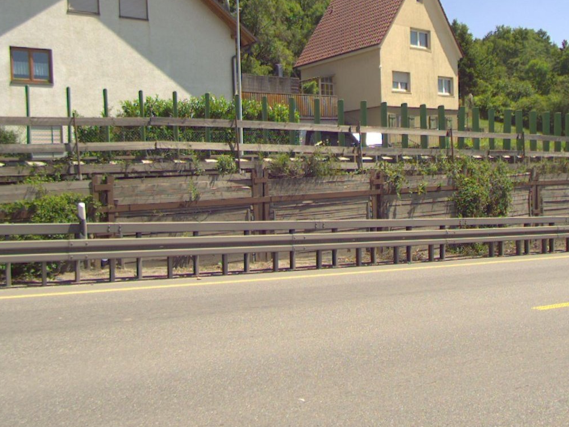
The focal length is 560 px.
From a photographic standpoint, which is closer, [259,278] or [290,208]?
[259,278]

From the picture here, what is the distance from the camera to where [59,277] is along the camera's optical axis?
9.05 meters

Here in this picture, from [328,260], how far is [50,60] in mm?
15144

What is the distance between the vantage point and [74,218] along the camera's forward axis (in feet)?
31.2

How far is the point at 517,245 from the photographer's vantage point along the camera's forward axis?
48.7ft

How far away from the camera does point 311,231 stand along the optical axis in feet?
35.6

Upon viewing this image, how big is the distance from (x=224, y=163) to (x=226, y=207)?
2.73ft

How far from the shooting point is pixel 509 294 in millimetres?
8152

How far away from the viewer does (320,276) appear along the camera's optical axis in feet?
31.7

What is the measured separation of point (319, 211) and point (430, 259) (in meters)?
2.55

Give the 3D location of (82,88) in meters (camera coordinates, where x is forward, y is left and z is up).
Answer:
(21.70, 7.92, 4.69)

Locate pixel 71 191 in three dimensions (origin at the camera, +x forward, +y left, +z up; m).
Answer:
(9.55, 3.63, 0.37)

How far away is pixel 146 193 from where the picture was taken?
10.2 m

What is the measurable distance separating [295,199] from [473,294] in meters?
4.63

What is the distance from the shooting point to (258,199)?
1135 centimetres

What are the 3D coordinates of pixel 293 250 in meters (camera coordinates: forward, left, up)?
(11.80, -0.19, -0.74)

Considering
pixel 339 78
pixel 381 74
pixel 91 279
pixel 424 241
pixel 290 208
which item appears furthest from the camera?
pixel 339 78

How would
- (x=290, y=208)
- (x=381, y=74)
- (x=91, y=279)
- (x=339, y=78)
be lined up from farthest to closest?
(x=339, y=78)
(x=381, y=74)
(x=290, y=208)
(x=91, y=279)

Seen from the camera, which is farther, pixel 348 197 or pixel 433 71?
pixel 433 71

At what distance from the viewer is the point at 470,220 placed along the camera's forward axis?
14094mm

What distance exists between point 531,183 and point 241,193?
371 inches

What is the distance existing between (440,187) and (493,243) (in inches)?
86.8

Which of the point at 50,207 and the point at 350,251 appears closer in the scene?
the point at 50,207
